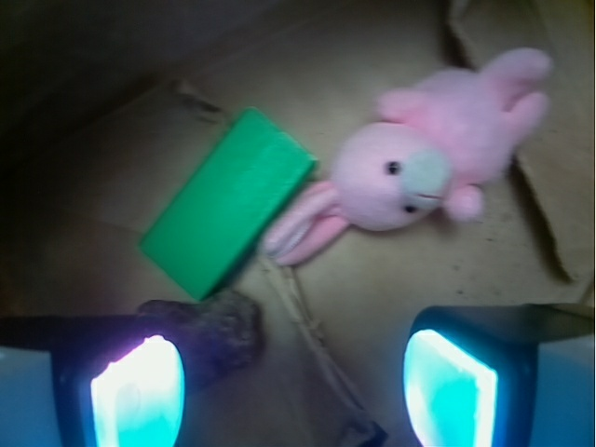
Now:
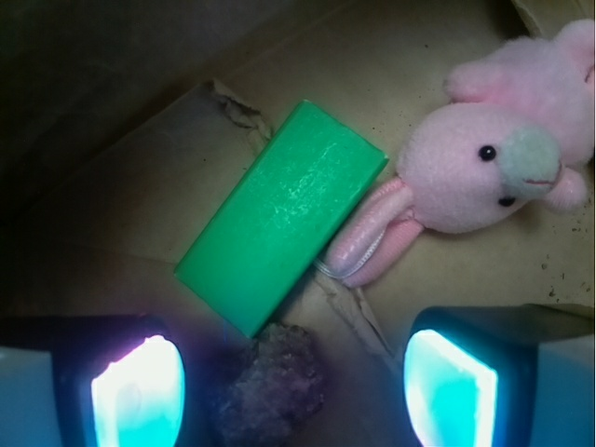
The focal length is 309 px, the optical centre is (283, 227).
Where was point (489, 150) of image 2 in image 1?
[395, 165]
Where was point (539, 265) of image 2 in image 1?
[452, 267]
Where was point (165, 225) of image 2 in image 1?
[131, 200]
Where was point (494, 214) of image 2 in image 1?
[402, 218]
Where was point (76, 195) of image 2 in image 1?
[56, 166]
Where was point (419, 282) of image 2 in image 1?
[343, 268]
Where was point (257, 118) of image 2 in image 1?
[219, 114]
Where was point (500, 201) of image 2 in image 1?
[405, 208]
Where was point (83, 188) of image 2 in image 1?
[62, 161]
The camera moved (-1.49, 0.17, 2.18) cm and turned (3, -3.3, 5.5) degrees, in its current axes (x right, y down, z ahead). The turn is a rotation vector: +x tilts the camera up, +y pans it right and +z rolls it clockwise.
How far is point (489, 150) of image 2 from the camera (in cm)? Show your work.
Match in image 1: (395, 165)
Lens distortion: too large to triangulate
Depth by eye ≈ 8.3 cm
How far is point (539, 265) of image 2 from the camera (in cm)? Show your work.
Match in image 1: (452, 267)
Lens distortion: too large to triangulate
Depth by eye ≈ 12.1 cm
